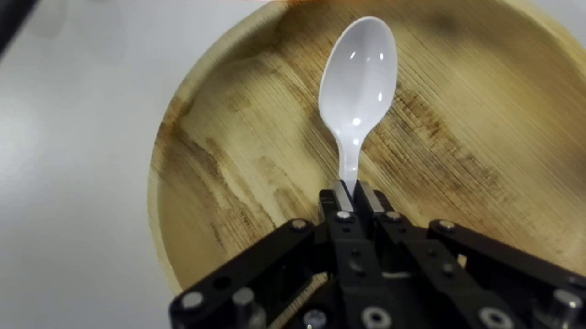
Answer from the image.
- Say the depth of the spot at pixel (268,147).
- roughly 7.2 in
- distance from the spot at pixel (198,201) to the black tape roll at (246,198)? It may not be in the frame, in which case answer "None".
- None
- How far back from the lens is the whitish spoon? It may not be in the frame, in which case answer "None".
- roughly 6.3 in
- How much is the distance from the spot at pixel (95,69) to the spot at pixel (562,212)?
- roughly 11.1 in
